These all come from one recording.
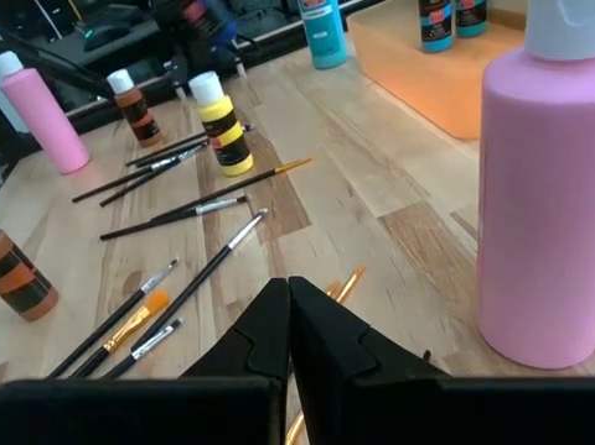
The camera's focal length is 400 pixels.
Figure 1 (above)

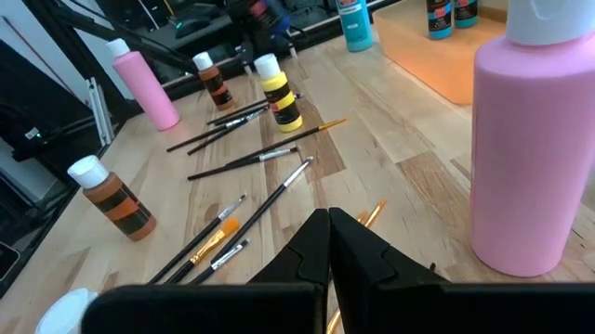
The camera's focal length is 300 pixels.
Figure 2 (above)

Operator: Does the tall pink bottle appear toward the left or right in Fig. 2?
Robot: Right.
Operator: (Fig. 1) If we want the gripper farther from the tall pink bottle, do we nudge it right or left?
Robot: Left.
